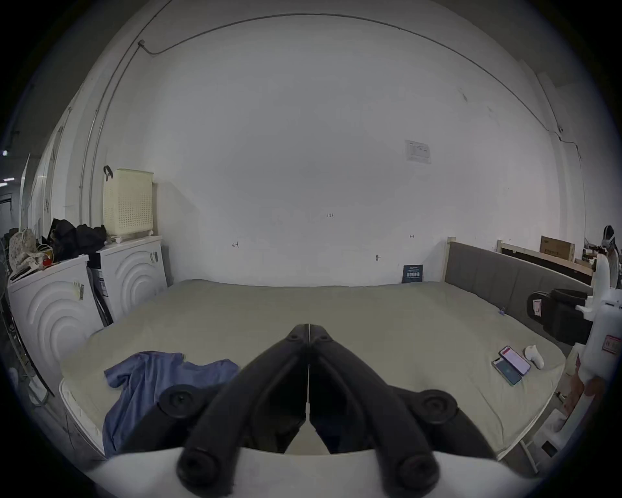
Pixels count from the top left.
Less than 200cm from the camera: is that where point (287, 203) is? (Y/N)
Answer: Y
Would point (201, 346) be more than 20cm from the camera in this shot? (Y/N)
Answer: Y
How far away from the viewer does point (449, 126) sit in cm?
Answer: Roughly 103cm.
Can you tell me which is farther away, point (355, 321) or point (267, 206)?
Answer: Point (267, 206), I'd say.
